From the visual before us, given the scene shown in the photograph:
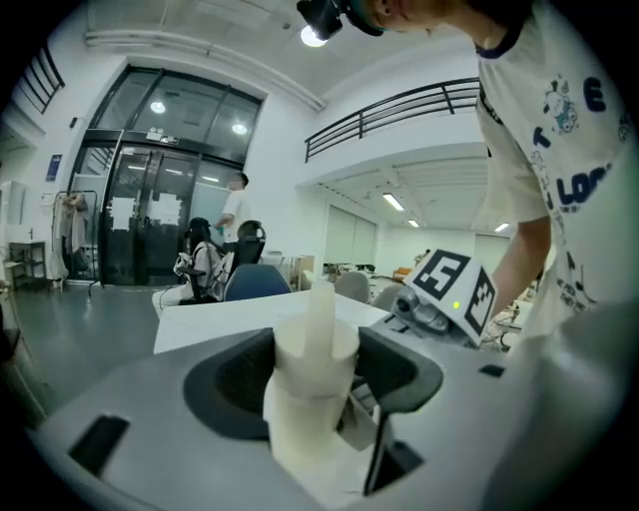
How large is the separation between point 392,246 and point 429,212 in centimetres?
187.2

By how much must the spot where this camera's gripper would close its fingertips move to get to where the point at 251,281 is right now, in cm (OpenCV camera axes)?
(-42.6, 11.8, 78.9)

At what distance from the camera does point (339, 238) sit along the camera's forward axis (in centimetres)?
458.1

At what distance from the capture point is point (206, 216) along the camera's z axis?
237.8 cm

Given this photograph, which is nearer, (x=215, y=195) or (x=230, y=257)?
(x=230, y=257)

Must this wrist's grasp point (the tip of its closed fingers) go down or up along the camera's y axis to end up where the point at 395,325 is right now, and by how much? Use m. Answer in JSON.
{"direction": "down", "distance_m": 0.031}

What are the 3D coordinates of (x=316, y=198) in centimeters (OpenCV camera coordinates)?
(-3.0, -147.2, 373.6)

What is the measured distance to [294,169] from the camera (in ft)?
10.478

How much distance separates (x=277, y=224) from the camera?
3.110 m

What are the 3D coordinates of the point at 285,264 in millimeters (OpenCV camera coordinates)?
(-674, 212, 3106)

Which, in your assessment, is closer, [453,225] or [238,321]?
[238,321]

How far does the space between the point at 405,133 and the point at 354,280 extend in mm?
2087

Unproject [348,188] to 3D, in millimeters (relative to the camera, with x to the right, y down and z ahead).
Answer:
(833, -1755, 3699)

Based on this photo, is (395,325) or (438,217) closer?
(395,325)

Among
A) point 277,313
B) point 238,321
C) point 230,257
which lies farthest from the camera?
point 230,257

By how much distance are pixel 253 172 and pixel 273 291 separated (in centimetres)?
271.5

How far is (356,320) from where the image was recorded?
0.466 meters

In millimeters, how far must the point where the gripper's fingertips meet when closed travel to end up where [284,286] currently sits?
944

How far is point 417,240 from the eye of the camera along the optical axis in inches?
192.16

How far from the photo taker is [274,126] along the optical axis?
8.844ft

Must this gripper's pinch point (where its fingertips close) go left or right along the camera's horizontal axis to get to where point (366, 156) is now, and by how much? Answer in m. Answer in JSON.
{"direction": "right", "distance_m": 0.752}

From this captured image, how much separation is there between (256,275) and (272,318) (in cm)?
58.4

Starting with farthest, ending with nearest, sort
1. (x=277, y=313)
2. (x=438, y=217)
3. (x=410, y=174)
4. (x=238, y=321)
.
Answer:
(x=438, y=217) > (x=410, y=174) > (x=277, y=313) > (x=238, y=321)

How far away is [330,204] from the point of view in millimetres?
4106

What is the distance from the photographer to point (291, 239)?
3375 mm

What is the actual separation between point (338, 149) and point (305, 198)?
143.4cm

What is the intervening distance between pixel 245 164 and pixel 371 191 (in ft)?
10.037
